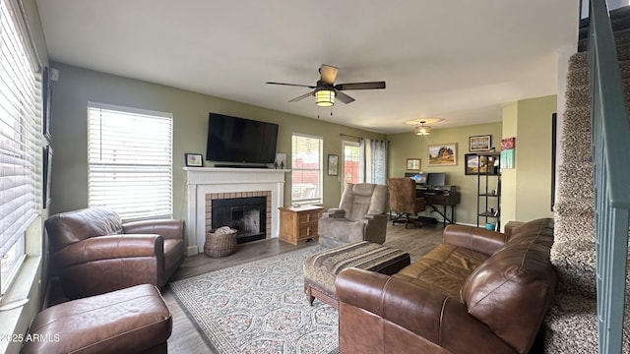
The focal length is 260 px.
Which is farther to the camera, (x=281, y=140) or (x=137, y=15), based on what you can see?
(x=281, y=140)

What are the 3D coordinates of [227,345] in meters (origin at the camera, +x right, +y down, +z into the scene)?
(-0.60, 1.17, 1.82)

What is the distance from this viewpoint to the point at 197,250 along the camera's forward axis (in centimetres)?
381

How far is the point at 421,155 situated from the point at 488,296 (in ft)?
20.4

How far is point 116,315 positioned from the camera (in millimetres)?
1394

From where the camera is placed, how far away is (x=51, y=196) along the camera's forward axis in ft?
9.16

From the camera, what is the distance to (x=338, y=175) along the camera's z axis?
241 inches

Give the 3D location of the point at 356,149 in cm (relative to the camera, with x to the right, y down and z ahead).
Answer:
(106, -68, 666)

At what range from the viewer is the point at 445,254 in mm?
2420

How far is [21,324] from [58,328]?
0.17 metres

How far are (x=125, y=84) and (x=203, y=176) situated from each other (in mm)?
1466

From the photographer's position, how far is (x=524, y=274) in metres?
1.04

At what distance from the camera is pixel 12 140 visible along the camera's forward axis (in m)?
1.40

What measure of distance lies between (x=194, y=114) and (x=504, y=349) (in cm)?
404

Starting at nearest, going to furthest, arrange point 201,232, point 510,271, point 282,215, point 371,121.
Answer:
1. point 510,271
2. point 201,232
3. point 282,215
4. point 371,121

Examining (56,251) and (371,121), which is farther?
(371,121)

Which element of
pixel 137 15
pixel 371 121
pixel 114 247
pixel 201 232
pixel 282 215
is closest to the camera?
pixel 137 15

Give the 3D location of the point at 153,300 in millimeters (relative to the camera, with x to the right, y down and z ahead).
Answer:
(-972, 741, 1582)

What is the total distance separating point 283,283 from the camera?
2799 mm

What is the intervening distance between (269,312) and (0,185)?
6.05 ft

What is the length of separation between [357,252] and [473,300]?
1444 mm

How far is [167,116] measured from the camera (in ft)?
11.7
